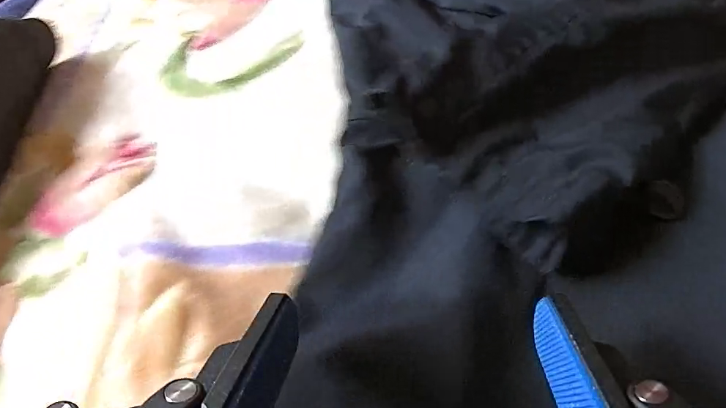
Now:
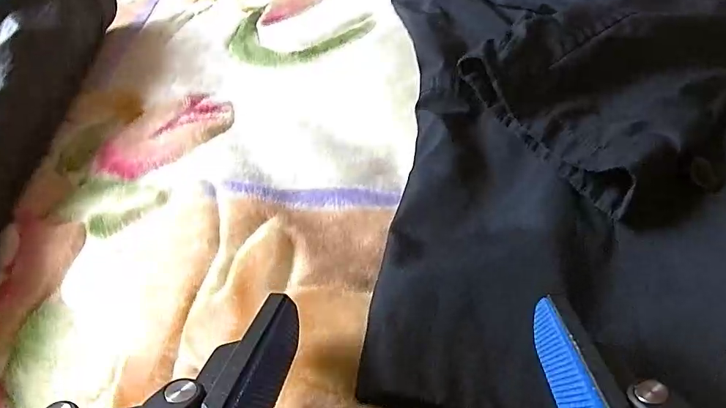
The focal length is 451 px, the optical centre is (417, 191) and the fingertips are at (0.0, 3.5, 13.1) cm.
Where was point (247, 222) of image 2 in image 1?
[154, 287]
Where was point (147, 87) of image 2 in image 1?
[82, 129]
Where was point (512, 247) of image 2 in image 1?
[420, 315]
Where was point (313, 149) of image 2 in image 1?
[229, 195]
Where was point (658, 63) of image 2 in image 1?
[615, 71]
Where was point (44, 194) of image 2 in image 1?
out of view
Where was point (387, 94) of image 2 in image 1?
[309, 126]
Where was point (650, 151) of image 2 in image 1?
[591, 189]
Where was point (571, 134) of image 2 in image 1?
[501, 170]
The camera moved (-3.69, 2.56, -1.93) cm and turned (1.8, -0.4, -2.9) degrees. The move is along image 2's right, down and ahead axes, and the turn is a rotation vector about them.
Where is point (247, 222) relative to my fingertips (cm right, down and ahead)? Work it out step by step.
Match in image 1: (154, 287)
Lens distortion: too large to triangulate
Depth by eye ~ 17.1 cm
Right of the camera ~ -6.8 cm
Down from the camera ~ 1.2 cm
Offset = (right, down, depth) - fingertips = (-6.8, 1.2, 17.1) - (0.0, 3.5, 13.1) = (-6.8, -2.3, 4.0) cm
Between the fingers? no
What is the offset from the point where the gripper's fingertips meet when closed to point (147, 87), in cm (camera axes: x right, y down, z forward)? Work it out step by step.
Match in image 1: (82, 129)
Lens distortion: too large to triangulate
Depth by eye ~ 25.5 cm
Right of the camera ~ -17.9 cm
Down from the camera ~ -6.9 cm
Offset = (right, down, depth) - fingertips = (-17.9, -6.9, 25.5) - (0.0, 3.5, 13.1) = (-17.9, -10.4, 12.4) cm
Between the fingers? no
